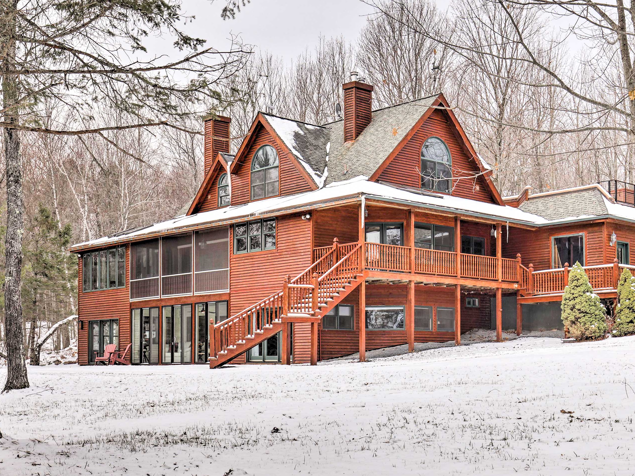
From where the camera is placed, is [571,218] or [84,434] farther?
[571,218]

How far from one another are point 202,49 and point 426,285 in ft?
60.8

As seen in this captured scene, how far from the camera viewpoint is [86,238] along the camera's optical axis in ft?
138

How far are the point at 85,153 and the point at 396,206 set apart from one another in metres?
25.4

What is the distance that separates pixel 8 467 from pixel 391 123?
2181cm

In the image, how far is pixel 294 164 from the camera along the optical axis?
27.9 metres

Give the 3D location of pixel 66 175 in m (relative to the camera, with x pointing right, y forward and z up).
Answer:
(-11.91, 38.81, 2.97)

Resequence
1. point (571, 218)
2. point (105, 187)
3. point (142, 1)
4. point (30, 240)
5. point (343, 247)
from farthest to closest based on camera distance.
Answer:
point (105, 187) → point (30, 240) → point (571, 218) → point (343, 247) → point (142, 1)

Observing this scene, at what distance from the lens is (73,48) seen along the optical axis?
395 inches

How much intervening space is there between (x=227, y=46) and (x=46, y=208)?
2748 cm

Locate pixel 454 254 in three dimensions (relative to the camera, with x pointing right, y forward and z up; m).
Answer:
(4.52, 25.89, -0.53)

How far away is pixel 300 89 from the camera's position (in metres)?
48.4

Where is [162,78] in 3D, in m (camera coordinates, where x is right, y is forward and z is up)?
(-1.95, 10.19, 2.02)

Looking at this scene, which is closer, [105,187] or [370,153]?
[370,153]

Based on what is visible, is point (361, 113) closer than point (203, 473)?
No

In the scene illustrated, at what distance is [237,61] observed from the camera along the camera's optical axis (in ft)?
33.0

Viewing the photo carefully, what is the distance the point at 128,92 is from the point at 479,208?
1869 cm

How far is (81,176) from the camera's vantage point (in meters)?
43.7

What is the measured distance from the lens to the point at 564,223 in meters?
29.0

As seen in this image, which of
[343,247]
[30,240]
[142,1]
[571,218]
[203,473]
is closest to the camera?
[203,473]

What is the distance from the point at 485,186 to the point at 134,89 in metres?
21.6

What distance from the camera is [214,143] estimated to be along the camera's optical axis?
109ft

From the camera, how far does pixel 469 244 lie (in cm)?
2997
